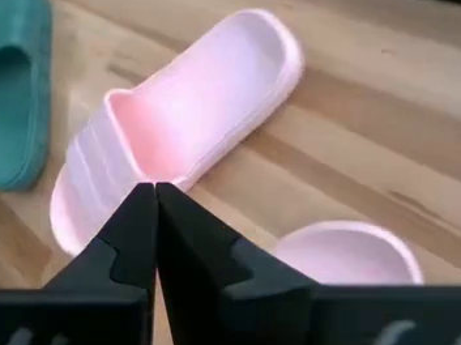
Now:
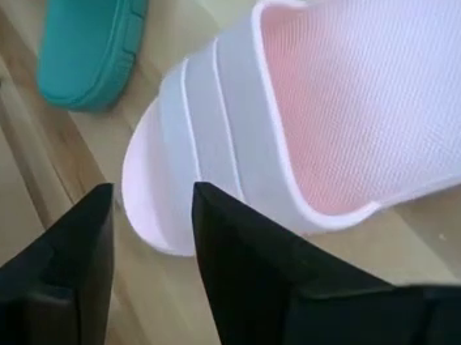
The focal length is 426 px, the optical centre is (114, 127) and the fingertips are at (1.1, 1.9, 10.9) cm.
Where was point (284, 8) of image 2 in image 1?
[120, 94]
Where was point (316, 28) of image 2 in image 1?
[139, 102]
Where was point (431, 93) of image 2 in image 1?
[199, 119]
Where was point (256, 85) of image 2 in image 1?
[113, 131]
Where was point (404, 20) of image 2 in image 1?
[181, 89]
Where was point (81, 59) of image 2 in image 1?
[10, 153]
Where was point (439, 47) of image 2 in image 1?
[198, 97]
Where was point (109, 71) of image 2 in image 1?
[30, 157]
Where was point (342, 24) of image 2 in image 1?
[151, 97]
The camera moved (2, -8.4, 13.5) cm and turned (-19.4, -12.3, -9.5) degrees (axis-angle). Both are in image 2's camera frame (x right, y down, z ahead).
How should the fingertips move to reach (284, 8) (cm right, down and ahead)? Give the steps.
Same point in image 1: (120, 94)
Lens distortion: small
With the camera's turn undone = (120, 94) rotated by (19.4, 12.3, 9.5) degrees = (238, -54)
Parallax in y = -54 - 8 = -62 px
Pixels from centre = -54 - 127 = -181 px
Depth = (focal length · move down - pixels from centre · move ahead) / parallax = (426 · (-8.4) - (-181) · 13.5) / (-62) = (-3578.4 - (-2443.5)) / (-62) = -1134.9 / (-62) = 18.3 cm
Right of the camera = (x - centre x) · depth / focal length = (284 - 114) · 18.3 / 426 = 7.3 cm
Down from the camera = (y - centre y) · depth / focal length = (8 - 127) · 18.3 / 426 = -5.1 cm
From the fingertips = (right, down, depth) - fingertips = (7.3, -5.1, 18.3) - (1.1, 1.9, 10.9) = (6.2, -7.0, 7.4) cm
Between the fingers? no
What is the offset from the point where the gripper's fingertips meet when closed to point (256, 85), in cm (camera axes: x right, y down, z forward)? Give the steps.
Same point in image 1: (113, 131)
Lens distortion: small
With the camera's turn undone = (113, 131) rotated by (19.4, 12.3, 9.5) degrees = (221, -12)
Parallax in y = -12 - 85 = -97 px
Pixels from centre = -12 - 127 = -139 px
Depth = (focal length · move down - pixels from centre · move ahead) / parallax = (426 · (-8.4) - (-139) · 13.5) / (-97) = (-3578.4 - (-1876.5)) / (-97) = -1701.9 / (-97) = 17.5 cm
Right of the camera = (x - centre x) · depth / focal length = (256 - 114) · 17.5 / 426 = 5.8 cm
Down from the camera = (y - centre y) · depth / focal length = (85 - 127) · 17.5 / 426 = -1.7 cm
From the fingertips = (right, down, depth) - fingertips = (5.8, -1.7, 17.5) - (1.1, 1.9, 10.9) = (4.7, -3.6, 6.6) cm
Between the fingers? no
